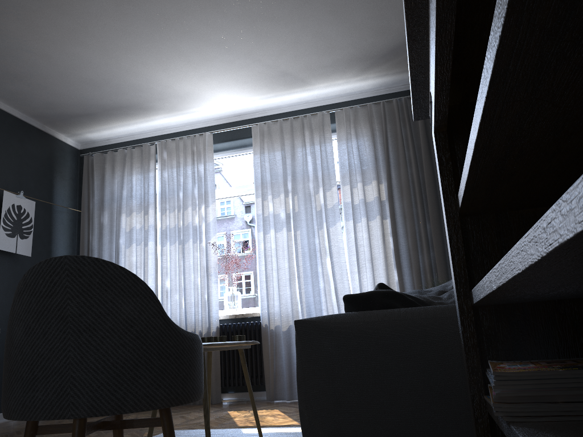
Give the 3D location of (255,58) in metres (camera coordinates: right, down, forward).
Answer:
(-0.32, -1.49, 4.49)

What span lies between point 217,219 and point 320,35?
7.67ft

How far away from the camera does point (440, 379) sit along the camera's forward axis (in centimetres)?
133

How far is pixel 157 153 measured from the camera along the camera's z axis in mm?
5564

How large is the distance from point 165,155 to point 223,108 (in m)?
0.82

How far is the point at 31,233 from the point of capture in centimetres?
501

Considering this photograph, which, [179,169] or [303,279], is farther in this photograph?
[179,169]

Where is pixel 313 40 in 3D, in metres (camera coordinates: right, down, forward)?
(0.19, -1.58, 4.27)

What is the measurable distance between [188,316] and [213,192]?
4.26ft

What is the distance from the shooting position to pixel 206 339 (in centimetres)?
248

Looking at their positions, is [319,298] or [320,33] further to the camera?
[319,298]

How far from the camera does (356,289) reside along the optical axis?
4687 millimetres

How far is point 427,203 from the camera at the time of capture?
4699mm

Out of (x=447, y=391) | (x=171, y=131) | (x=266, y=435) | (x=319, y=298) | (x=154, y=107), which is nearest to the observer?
(x=447, y=391)

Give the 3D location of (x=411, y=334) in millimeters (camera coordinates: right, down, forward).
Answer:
(328, 295, 1383)

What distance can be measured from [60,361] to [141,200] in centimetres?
426

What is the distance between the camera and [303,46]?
4360 millimetres

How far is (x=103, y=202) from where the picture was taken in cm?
565

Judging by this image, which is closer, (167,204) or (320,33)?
(320,33)

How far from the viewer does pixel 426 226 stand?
15.1 ft

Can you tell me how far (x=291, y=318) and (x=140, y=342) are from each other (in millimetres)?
3371

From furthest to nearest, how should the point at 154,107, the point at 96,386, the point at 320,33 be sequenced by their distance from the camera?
the point at 154,107
the point at 320,33
the point at 96,386

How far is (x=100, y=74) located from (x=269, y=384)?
324cm
